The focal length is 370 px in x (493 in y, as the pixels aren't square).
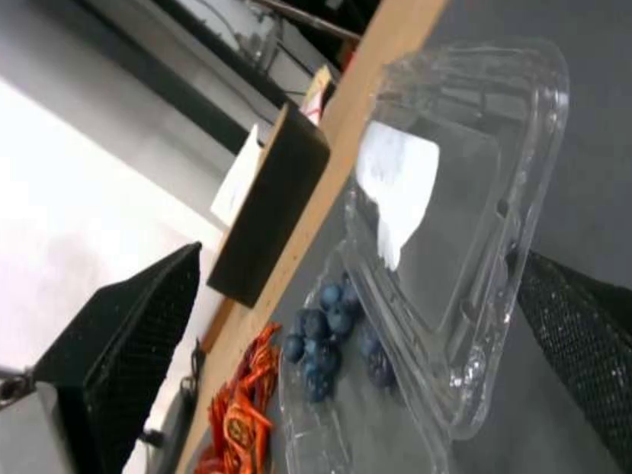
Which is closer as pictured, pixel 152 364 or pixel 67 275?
pixel 152 364

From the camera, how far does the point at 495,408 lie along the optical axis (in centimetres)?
16.3

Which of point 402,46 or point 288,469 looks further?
point 402,46

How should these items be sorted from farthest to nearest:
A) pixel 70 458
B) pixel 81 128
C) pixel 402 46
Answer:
pixel 81 128 → pixel 402 46 → pixel 70 458

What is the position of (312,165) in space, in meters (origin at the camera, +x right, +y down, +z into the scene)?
(-0.004, -0.074, 0.512)

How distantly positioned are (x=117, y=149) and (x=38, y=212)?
0.528 ft

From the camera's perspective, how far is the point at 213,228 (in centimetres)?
69.3

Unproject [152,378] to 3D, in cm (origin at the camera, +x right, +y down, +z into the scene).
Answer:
(-4.0, 2.6, 9.1)

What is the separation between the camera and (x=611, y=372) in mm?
79

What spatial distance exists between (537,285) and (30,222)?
789mm

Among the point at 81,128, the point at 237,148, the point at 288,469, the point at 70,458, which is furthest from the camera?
the point at 237,148

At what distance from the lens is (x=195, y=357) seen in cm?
73.0

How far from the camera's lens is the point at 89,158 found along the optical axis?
62.4cm

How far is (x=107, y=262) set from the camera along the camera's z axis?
69.6 centimetres

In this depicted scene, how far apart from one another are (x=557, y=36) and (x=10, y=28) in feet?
2.705

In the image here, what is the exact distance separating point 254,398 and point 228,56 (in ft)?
3.295

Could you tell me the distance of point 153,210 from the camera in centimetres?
66.0

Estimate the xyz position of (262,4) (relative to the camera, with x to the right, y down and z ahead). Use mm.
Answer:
(-329, -1073, 2275)

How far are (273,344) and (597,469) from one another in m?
0.330

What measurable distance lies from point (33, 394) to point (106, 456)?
0.016 m

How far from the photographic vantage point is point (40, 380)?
0.069 m

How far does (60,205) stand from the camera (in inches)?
25.53

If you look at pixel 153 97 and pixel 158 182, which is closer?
pixel 158 182
